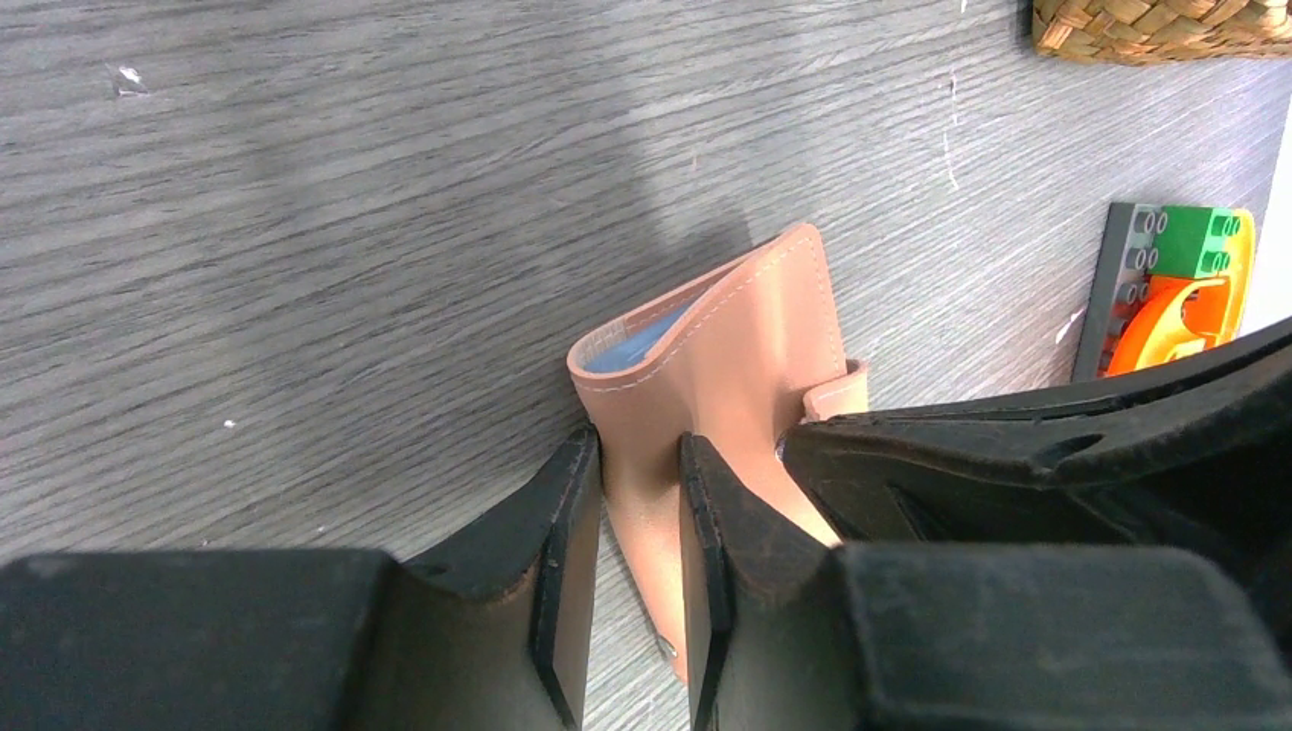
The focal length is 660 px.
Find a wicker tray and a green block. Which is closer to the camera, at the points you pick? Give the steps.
Wicker tray: at (1119, 31), depth: about 19.9 cm
Green block: at (1195, 235), depth: about 29.3 cm
Comparison: 19.9 < 29.3
Closer: wicker tray
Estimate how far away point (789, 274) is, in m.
0.15
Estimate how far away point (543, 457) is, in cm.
14.6
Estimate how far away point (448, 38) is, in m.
0.11
